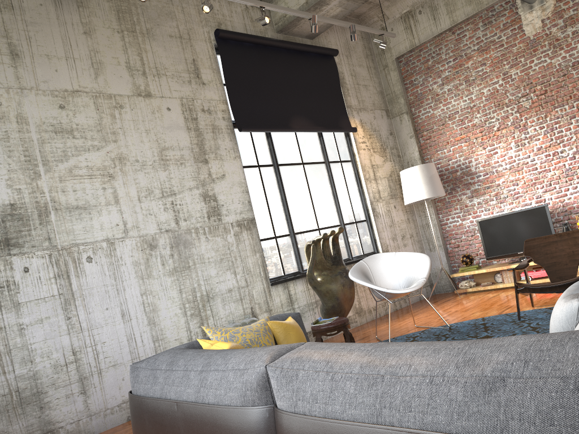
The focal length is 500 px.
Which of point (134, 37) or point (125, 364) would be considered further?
point (134, 37)

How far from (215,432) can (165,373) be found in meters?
0.59

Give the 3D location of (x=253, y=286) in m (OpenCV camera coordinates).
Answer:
(-0.47, 0.68, 6.46)

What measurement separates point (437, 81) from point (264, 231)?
4313mm

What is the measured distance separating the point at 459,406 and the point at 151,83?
5680 mm

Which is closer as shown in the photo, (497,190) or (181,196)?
(181,196)

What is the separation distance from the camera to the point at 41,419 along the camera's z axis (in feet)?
15.0

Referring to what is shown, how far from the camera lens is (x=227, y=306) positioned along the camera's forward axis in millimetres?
6142

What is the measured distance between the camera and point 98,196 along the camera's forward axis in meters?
5.34

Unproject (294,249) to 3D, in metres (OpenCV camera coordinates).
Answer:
(0.07, 0.23, 7.19)

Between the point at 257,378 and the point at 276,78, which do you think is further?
the point at 276,78

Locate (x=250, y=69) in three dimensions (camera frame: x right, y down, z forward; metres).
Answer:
(-0.55, -2.34, 7.17)

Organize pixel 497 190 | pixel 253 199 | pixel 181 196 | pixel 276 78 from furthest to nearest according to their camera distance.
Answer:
pixel 497 190 > pixel 276 78 > pixel 253 199 > pixel 181 196

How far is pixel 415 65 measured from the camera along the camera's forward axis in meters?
8.97

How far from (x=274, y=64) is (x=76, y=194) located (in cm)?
370

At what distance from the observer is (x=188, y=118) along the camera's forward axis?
6.32 meters

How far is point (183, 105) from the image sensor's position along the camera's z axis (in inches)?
248

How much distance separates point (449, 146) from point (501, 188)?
3.82ft

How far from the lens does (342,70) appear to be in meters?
8.65

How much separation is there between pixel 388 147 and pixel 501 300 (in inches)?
139

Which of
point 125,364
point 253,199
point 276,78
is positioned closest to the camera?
point 125,364

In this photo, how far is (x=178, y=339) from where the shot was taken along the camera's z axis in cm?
563

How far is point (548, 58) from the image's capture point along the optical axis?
7.38 m
